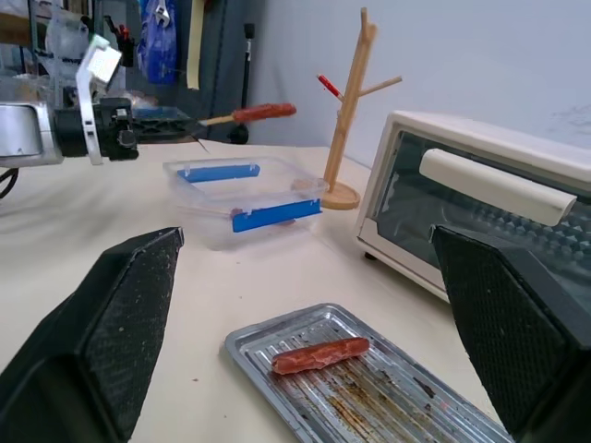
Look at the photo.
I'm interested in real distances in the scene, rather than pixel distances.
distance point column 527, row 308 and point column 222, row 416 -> ~0.238 m.
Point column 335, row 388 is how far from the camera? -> ~0.282 m.
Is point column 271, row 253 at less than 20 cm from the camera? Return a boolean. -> False
